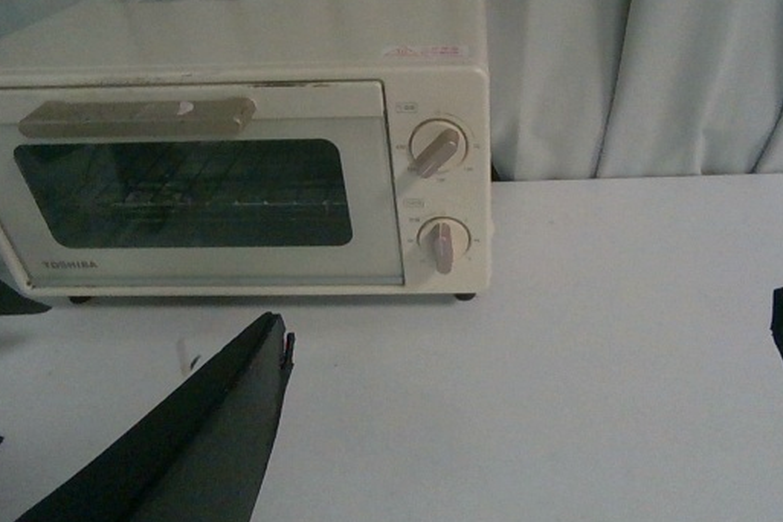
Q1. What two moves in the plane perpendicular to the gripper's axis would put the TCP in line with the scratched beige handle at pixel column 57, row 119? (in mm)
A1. 245 millimeters left, 77 millimeters down.

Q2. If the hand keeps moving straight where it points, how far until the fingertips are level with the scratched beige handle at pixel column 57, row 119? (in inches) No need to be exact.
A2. About 10 inches.

